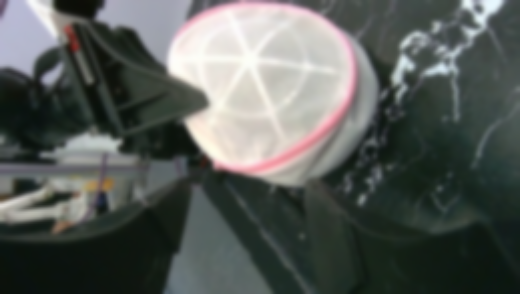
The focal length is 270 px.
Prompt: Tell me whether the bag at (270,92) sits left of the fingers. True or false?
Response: False.

